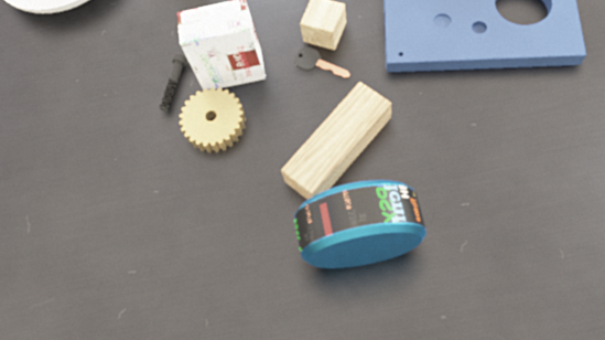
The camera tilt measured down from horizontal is 68 deg.
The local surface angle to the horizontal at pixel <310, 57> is 0 deg.
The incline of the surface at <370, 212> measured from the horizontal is 10 deg.
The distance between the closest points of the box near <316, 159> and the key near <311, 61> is 2 cm.
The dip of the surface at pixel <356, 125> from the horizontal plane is 0 deg.
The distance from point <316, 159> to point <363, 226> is 10 cm.
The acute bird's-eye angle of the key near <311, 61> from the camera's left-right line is 29 deg.
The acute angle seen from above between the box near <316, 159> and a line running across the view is 49 deg.
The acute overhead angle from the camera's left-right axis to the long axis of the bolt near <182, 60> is 77 deg.
